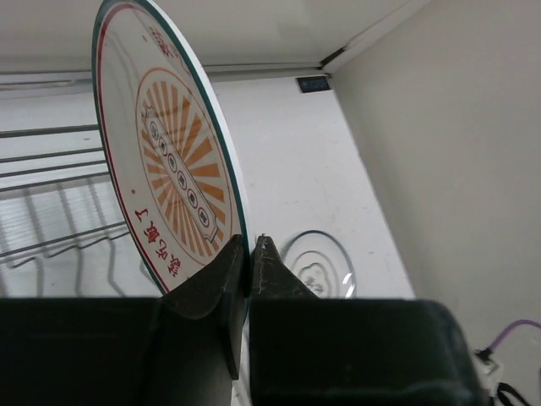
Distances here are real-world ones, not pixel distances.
The Euclidean distance from the point at column 49, row 269 to the point at column 406, row 138 measures 0.696 m.
The point at column 69, row 123 and the point at column 314, row 202 sit about 0.407 m from each other.
The actual distance between the point at column 533, row 134 and the point at column 270, row 89 is close to 0.470 m.
The point at column 314, row 202 is at a depth of 0.619 m.
The point at column 69, row 123 appears at a camera distance of 0.391 m.
From the look of it, the point at column 49, row 269 is 0.346 m from the camera.
Looking through the camera, the point at column 270, row 89 is about 0.619 m away.
